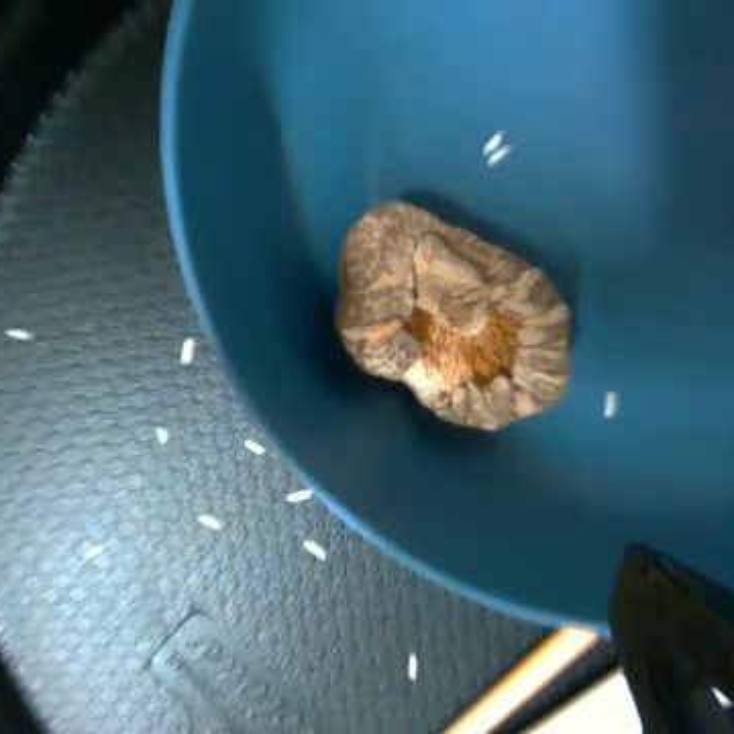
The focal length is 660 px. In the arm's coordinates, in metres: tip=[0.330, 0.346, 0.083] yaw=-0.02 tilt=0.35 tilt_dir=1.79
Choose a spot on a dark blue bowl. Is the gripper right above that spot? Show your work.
Dark blue bowl: pixel (710, 186)
Going straight down, the gripper lands at: (305, 460)
Error right in the picture ≈ 0.102 m
Error up in the picture ≈ 0.074 m
Picture right, in the arm's axes = (cos(yaw), sin(yaw)) = (cos(-0.02), sin(-0.02)) = (1.000, -0.020)
Picture up, in the arm's axes = (-sin(yaw), cos(yaw)) = (0.020, 1.000)
Move = error right × picture right + error up × picture up = 0.102 × (1.000, -0.020) + 0.074 × (0.020, 1.000) = (0.103, 0.072) m
New position = tip + move = (0.330, 0.346) + (0.103, 0.072) = (0.433, 0.418) m
Length of the move = √(0.103² + 0.072²) = 0.126 m
Lined up (within 0.02 m)? 0.126 ≥ 0.02, so no
